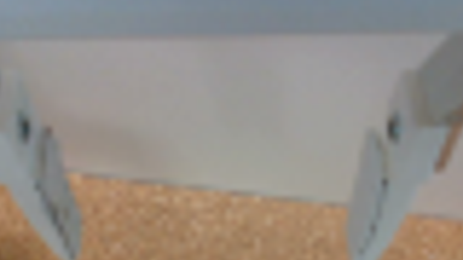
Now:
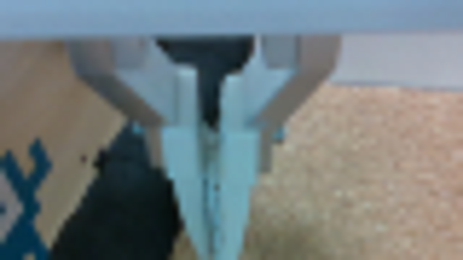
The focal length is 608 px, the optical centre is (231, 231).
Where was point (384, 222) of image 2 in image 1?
out of view
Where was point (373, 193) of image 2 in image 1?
out of view
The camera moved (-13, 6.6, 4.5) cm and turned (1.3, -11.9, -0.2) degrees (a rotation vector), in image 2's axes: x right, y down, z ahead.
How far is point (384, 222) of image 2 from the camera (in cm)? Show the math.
Match in image 1: out of view, so can't triangulate
Depth by eye ≈ 34.9 cm
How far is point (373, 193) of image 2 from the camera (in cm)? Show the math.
Match in image 1: out of view, so can't triangulate
Depth by eye ≈ 36.4 cm
